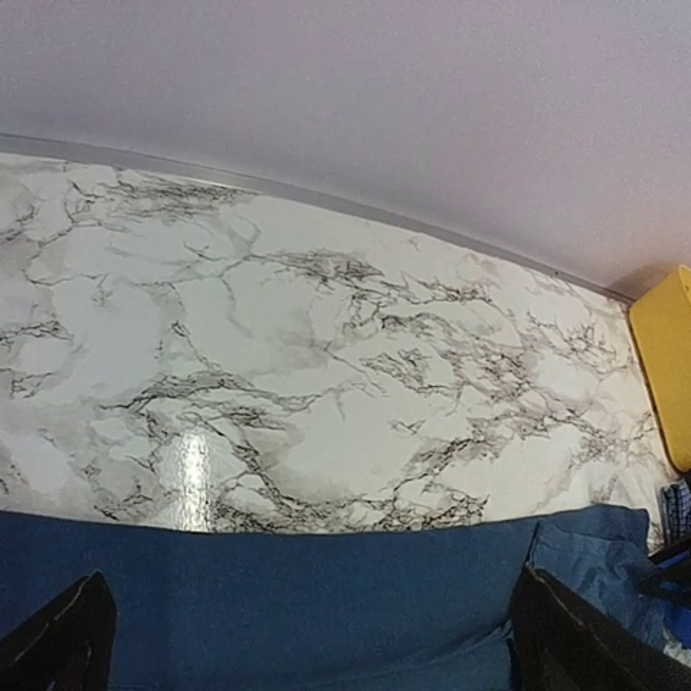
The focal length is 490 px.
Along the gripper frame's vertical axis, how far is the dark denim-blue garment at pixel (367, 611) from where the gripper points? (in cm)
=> Down by 20cm.
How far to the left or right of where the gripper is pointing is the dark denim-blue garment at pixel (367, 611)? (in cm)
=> Right by 4cm.
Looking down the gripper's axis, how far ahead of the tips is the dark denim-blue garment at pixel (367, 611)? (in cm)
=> Approx. 14cm.
